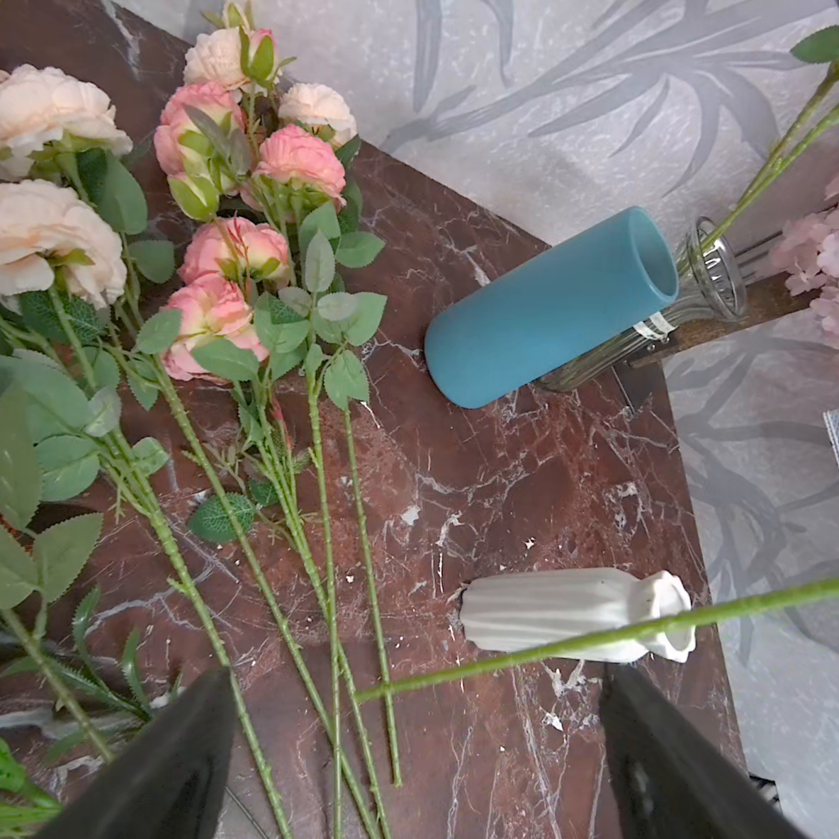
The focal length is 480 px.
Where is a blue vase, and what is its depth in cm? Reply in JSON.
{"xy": [603, 278], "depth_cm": 33.8}
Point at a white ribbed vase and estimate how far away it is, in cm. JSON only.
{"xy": [518, 609], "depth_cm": 37.8}
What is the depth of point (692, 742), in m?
0.07
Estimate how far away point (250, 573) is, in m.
0.33
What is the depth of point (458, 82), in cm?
48.6
